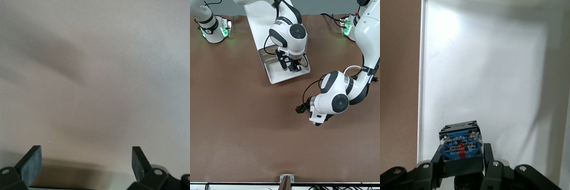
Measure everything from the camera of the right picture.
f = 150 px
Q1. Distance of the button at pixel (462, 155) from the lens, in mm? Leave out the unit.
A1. 123

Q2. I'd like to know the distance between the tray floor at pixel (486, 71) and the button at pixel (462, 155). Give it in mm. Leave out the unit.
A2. 90

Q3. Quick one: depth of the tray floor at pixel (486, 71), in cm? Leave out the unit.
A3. 17.0

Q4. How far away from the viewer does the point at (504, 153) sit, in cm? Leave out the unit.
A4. 18.0

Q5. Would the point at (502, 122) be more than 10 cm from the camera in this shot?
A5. yes

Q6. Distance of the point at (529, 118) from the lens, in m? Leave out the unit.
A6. 0.177

